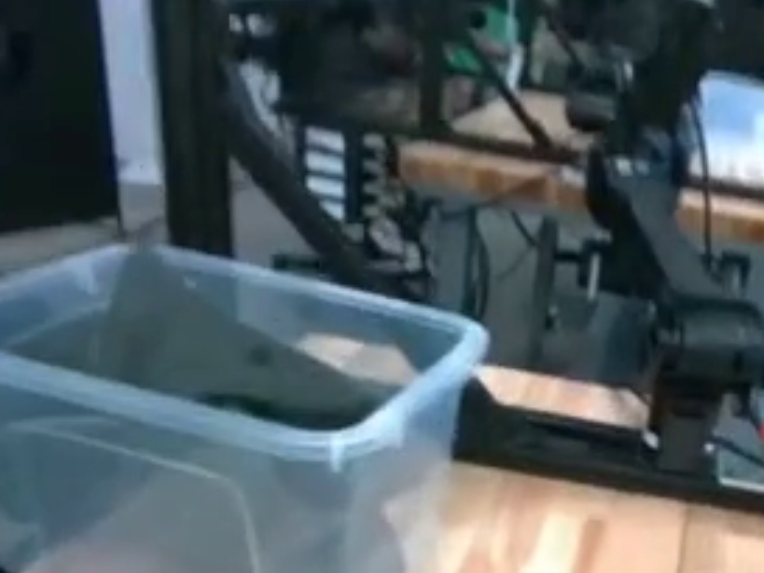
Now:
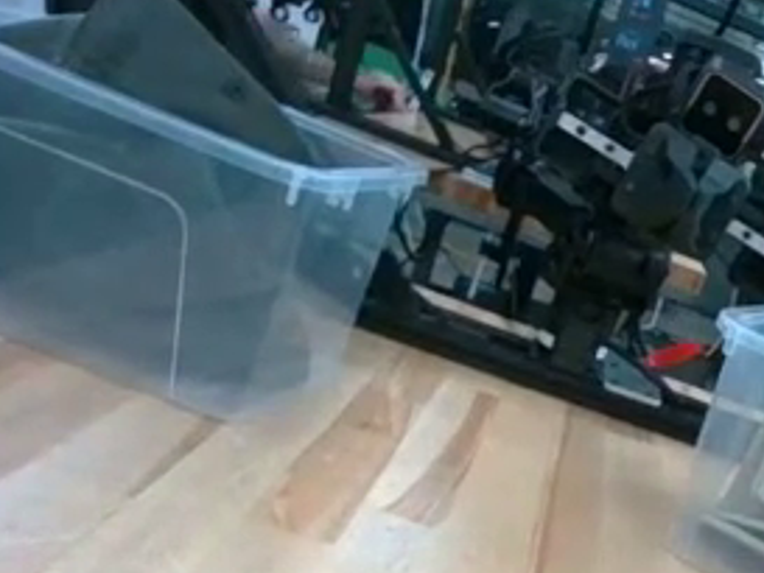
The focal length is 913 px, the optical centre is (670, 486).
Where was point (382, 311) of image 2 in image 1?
[475, 446]
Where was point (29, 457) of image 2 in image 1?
out of view
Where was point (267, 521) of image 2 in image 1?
out of view
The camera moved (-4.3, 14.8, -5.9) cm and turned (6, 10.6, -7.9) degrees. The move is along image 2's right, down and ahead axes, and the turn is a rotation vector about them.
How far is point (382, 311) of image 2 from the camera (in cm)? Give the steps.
Same point in image 1: (475, 446)
Lens distortion: small
Without the rotation = (475, 446) rotated by (-6, -10.6, 7.9) degrees = (291, 502)
Disparity in y = 502 - 311 = 191 px
Pixels from centre = 502 - 486 = 16 px
Depth = (focal length * move down - pixels from centre * move ahead) / disparity = (913 * 14.8 - 16 * (-5.9)) / 191 = (13512.4 - (-94.4)) / 191 = 13606.8 / 191 = 71.2 cm
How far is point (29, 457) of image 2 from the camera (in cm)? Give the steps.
Same point in image 1: out of view, so can't triangulate
Depth by eye: about 40.3 cm
